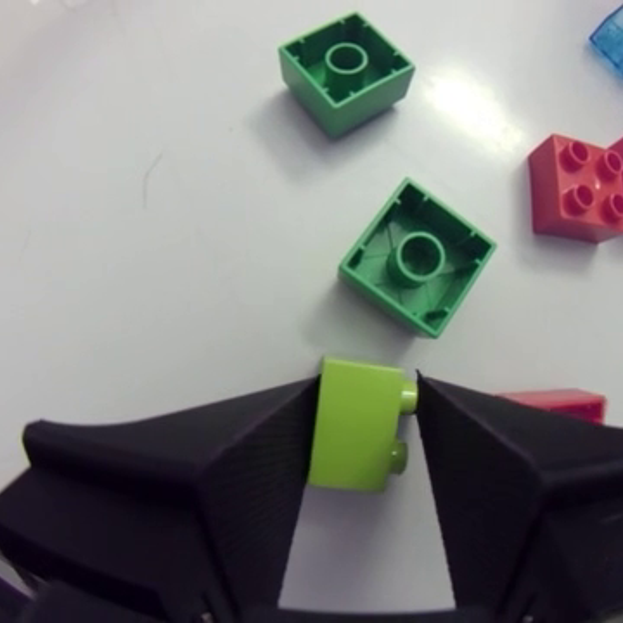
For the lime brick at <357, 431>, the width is 2.0cm.
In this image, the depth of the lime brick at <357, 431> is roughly 9.2cm.
